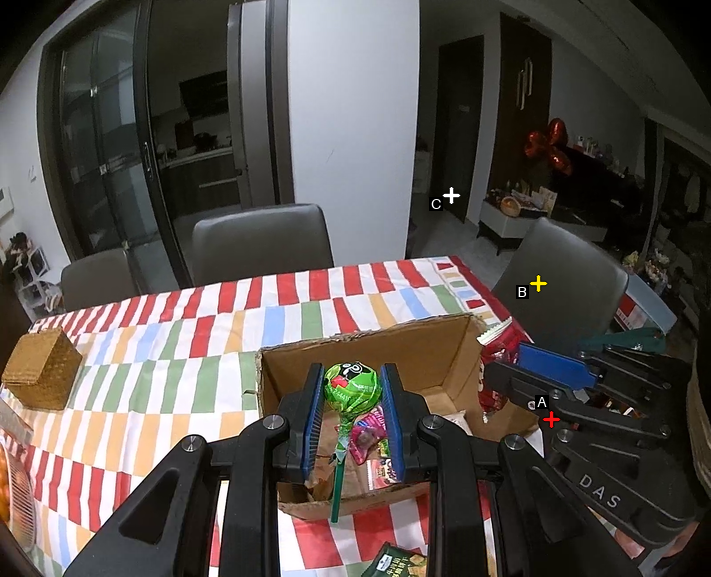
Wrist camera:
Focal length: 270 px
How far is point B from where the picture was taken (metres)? 0.676 m.
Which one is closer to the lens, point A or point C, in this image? Point A.
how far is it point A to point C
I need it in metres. 3.251 m.
